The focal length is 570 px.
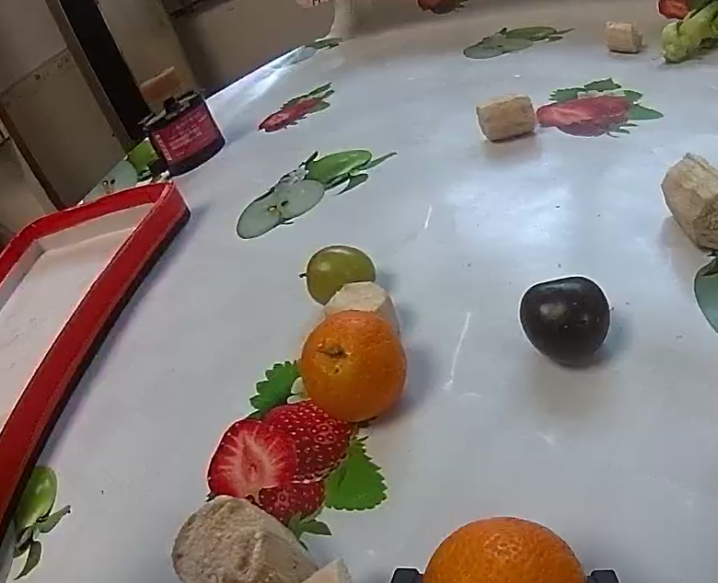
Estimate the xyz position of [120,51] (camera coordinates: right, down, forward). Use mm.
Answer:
(-863, -871, 1743)

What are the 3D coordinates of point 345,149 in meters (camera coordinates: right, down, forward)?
(-0.012, -0.095, 0.373)

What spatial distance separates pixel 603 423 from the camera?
0.152 metres

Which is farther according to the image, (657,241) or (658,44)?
(658,44)

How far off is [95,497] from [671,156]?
30.9 centimetres

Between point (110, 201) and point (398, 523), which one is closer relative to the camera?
point (398, 523)

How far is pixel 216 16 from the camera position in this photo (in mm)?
1907

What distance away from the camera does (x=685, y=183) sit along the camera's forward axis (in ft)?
0.617

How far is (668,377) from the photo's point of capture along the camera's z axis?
0.155 meters

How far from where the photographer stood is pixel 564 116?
0.310 meters

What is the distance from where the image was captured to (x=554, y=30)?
0.463 metres

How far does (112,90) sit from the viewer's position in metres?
1.821

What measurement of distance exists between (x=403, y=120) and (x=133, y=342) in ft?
0.718

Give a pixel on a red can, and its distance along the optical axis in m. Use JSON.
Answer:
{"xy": [181, 139], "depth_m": 0.467}

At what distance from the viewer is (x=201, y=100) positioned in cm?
47.1

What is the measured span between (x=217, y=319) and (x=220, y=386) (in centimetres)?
4.8

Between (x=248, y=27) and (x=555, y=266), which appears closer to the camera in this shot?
(x=555, y=266)

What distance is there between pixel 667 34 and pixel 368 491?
1.219ft
